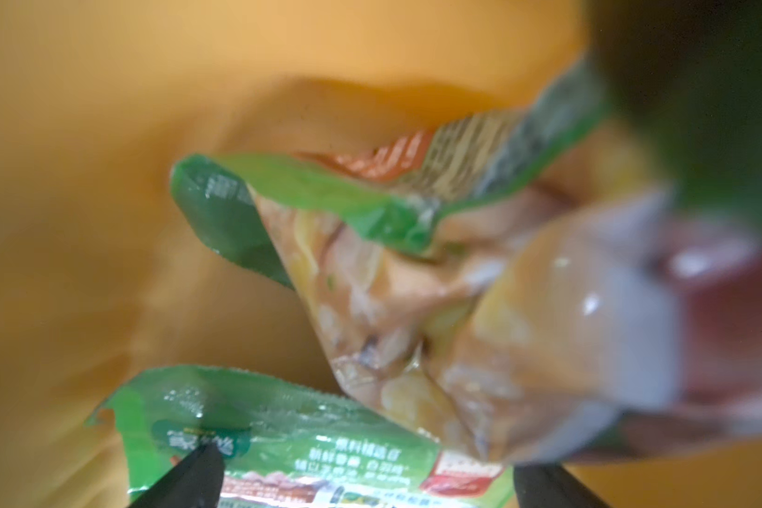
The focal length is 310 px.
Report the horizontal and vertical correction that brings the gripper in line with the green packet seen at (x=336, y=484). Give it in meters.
0.010 m left, then 0.014 m down.
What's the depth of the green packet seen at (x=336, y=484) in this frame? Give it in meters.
0.103 m.
